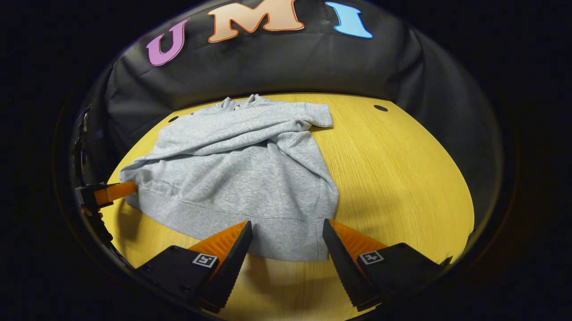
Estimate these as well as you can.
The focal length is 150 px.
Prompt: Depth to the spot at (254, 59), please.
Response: 37.8 centimetres

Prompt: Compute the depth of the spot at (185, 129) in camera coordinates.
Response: 27.4 centimetres

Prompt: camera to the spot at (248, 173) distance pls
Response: 19.9 centimetres

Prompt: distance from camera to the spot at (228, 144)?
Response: 22.9 centimetres

